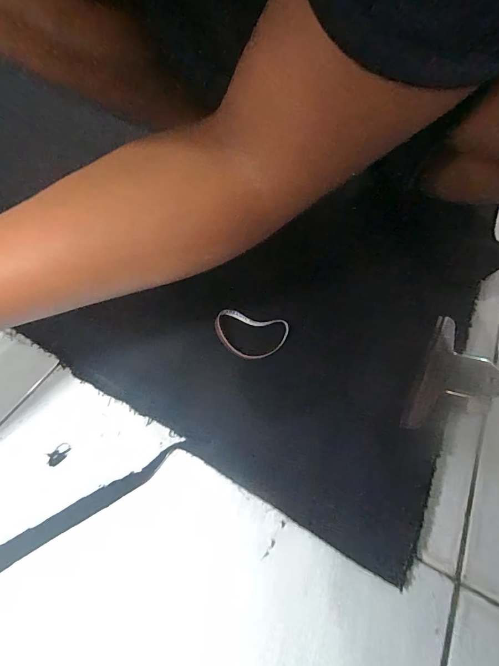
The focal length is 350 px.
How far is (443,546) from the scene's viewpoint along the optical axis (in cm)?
27.3

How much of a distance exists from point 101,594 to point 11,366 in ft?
0.762

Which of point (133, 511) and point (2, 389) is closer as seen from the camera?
point (133, 511)

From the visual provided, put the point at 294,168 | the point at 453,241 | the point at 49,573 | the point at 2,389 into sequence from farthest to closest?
the point at 453,241 → the point at 2,389 → the point at 49,573 → the point at 294,168

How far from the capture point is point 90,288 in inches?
7.83

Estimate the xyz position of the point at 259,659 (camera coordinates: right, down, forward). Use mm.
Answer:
(7, 222, 238)

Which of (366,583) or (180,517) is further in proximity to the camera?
(180,517)

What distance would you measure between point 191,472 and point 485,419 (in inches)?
10.96

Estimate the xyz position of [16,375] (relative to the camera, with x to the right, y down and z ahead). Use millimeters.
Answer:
(-238, 43, 358)

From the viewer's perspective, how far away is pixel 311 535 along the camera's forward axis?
272 mm

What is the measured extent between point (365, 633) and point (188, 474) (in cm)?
17.2

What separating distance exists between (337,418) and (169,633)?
0.216 metres

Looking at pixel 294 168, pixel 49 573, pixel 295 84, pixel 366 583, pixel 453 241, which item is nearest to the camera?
pixel 295 84

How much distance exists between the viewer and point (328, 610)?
0.824ft

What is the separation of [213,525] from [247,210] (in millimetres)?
250

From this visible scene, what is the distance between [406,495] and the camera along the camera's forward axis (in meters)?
0.282

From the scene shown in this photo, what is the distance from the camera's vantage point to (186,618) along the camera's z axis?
0.264 metres

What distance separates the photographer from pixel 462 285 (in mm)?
389

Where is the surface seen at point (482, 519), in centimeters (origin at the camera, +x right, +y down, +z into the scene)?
(18.8, 15.0, 28.2)

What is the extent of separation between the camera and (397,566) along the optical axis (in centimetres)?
25.6

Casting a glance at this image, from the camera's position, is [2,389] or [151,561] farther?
[2,389]

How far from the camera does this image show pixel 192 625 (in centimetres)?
26.1

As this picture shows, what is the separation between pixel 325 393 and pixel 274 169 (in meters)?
0.234
